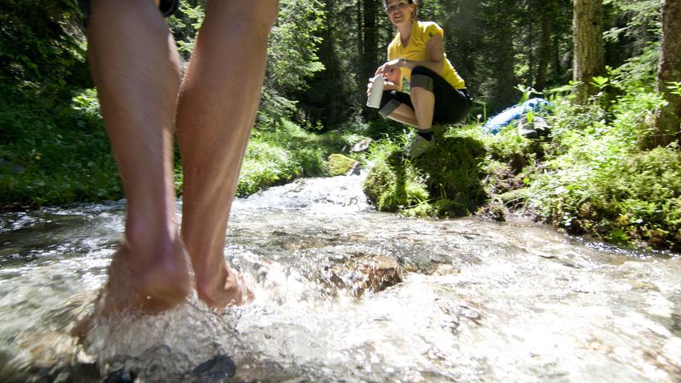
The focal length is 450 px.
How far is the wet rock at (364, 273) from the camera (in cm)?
155.9
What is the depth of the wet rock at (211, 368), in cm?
87.0
